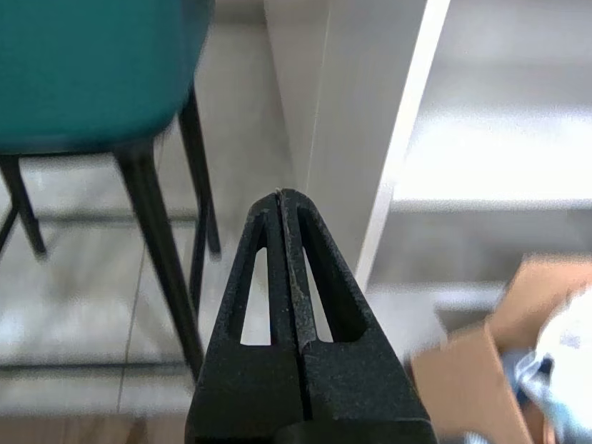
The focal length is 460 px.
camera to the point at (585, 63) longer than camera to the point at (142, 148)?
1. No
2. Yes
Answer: 2.
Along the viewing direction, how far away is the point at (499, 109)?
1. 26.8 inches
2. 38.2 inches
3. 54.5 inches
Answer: 1.
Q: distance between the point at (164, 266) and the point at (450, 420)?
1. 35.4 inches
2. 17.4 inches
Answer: 2.
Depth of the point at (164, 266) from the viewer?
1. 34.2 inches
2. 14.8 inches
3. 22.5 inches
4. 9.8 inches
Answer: 3.
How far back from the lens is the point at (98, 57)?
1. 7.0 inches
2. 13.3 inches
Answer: 2.
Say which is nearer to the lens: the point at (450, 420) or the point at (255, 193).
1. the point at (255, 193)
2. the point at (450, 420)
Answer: 2.
